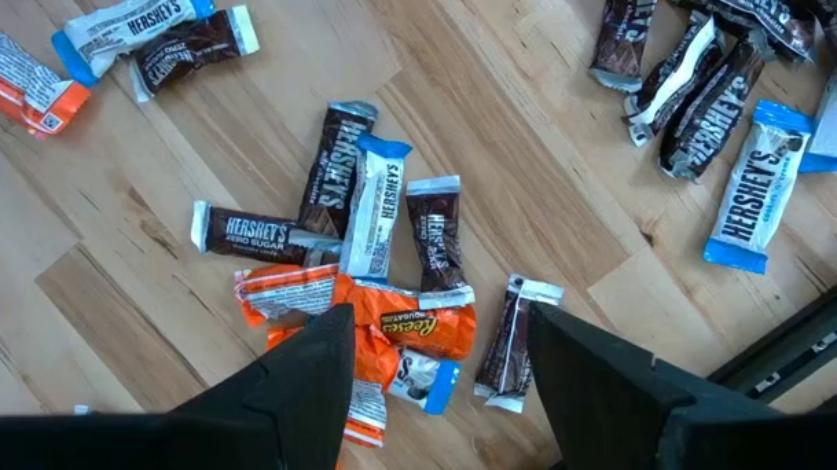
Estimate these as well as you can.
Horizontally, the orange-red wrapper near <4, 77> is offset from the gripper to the left.
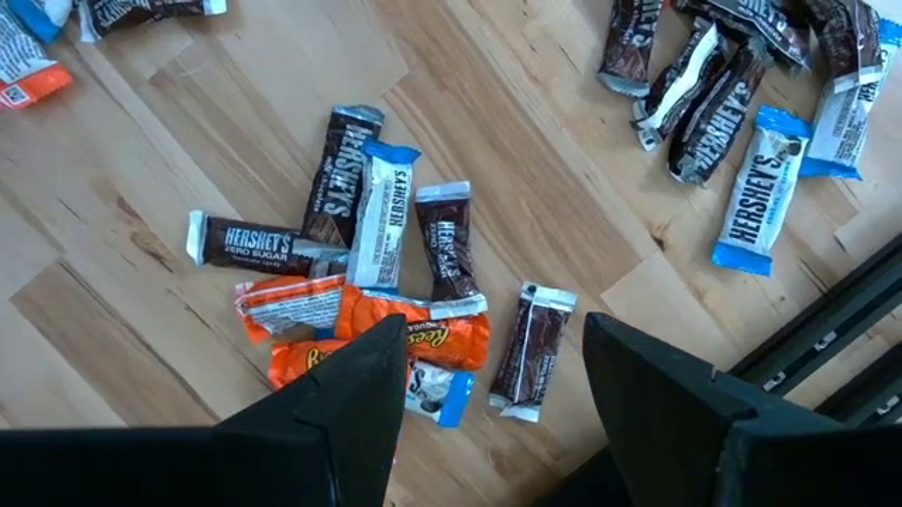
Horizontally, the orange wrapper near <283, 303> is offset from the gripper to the left.
